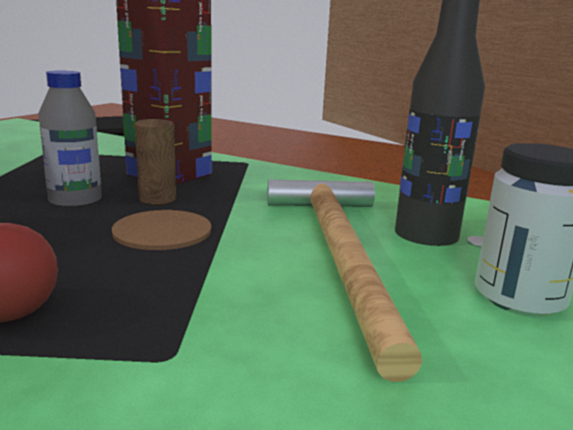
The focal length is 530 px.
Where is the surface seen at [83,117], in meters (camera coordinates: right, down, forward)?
(-0.191, -0.091, 0.502)

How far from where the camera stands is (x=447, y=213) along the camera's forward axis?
457mm

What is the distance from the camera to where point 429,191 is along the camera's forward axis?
1.481 ft

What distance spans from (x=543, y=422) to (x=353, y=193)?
1.034 feet

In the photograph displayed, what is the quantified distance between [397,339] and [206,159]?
410 mm

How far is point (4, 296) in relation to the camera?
0.981ft

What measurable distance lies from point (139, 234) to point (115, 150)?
32.3cm

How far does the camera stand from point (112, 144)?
769 mm

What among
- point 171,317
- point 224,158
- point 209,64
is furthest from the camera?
point 224,158

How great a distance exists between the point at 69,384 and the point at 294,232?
0.250 metres

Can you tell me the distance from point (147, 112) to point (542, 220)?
417 millimetres

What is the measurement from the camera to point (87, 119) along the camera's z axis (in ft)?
1.660

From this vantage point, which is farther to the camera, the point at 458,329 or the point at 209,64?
the point at 209,64

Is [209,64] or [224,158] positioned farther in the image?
[224,158]

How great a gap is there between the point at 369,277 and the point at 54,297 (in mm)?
209

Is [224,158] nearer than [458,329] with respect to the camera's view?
No

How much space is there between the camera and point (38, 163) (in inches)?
25.88

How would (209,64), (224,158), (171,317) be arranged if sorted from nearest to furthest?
(171,317), (209,64), (224,158)

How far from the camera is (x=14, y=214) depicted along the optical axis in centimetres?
49.3

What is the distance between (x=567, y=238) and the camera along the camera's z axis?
331 mm

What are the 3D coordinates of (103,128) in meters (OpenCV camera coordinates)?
(-0.592, -0.279, 1.722)

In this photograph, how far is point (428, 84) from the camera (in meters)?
0.429

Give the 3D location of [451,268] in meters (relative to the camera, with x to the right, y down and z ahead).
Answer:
(0.134, 0.043, 0.425)
